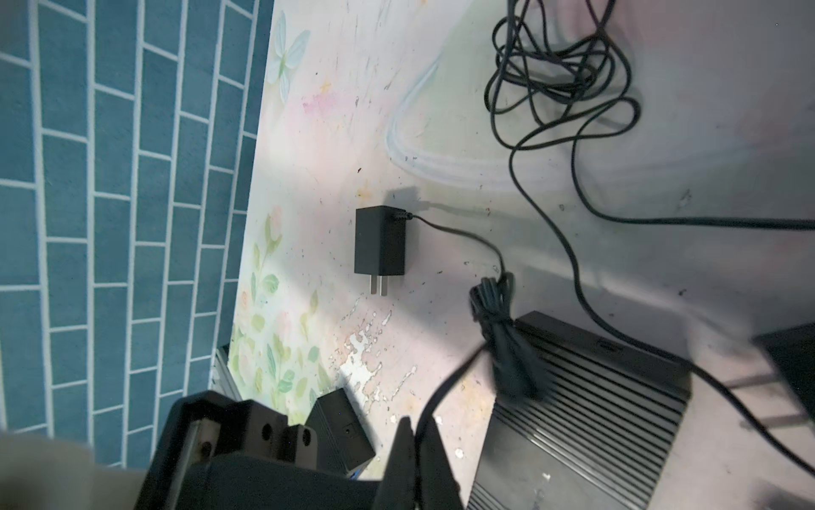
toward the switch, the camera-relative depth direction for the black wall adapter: closer
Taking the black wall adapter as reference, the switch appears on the right side in the photo.
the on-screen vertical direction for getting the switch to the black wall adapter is up
